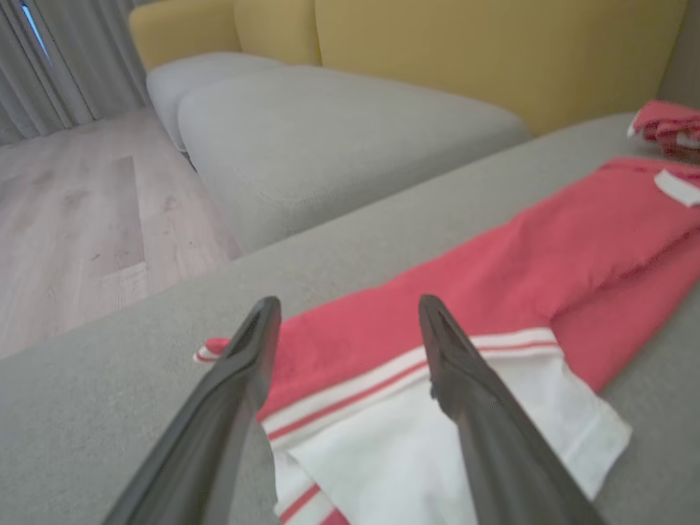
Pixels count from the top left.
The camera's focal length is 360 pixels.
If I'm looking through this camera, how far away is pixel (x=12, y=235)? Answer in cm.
134 cm

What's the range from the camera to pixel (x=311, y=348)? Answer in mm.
195 mm

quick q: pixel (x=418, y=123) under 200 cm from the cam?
yes

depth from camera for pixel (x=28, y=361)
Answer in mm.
287 mm

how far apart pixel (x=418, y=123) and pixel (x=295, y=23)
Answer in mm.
1190 mm

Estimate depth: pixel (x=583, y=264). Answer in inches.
9 in

